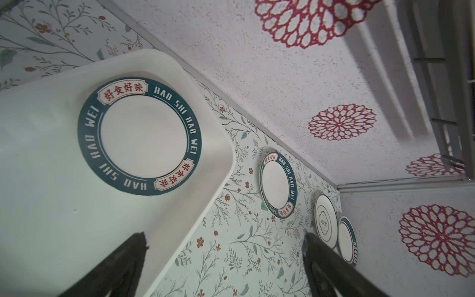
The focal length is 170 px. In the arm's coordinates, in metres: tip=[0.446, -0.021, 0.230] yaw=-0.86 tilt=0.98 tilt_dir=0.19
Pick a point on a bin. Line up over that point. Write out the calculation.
Bin: pixel (51, 205)
Spot straight below the gripper: (137, 222)
Error right in the image ≈ -0.103 m
Error up in the image ≈ 0.021 m
Image right, in the arm's axes = (cos(yaw), sin(yaw)) = (cos(-0.86), sin(-0.86)) = (0.652, -0.758)
Image up, in the arm's axes = (-sin(yaw), cos(yaw)) = (0.758, 0.652)
Move = error right × image right + error up × image up = -0.103 × (0.652, -0.758) + 0.021 × (0.758, 0.652) = (-0.051, 0.092) m
New position = tip + move = (0.446, -0.021) + (-0.051, 0.092) = (0.395, 0.071) m
Distance to move = √((-0.051)² + 0.092²) = 0.105 m
Lined up before moving (within 0.02 m)? 0.105 ≥ 0.02, so no
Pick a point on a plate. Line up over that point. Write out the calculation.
Plate: pixel (140, 136)
Spot straight below the gripper: (137, 222)
Error right in the image ≈ -0.019 m
Error up in the image ≈ 0.122 m
Image right, in the arm's axes = (cos(yaw), sin(yaw)) = (cos(-0.86), sin(-0.86)) = (0.652, -0.758)
Image up, in the arm's axes = (-sin(yaw), cos(yaw)) = (0.758, 0.652)
Move = error right × image right + error up × image up = -0.019 × (0.652, -0.758) + 0.122 × (0.758, 0.652) = (0.080, 0.094) m
New position = tip + move = (0.446, -0.021) + (0.080, 0.094) = (0.526, 0.073) m
Distance to move = √(0.080² + 0.094²) = 0.123 m
Lined up before moving (within 0.02 m)? 0.123 ≥ 0.02, so no
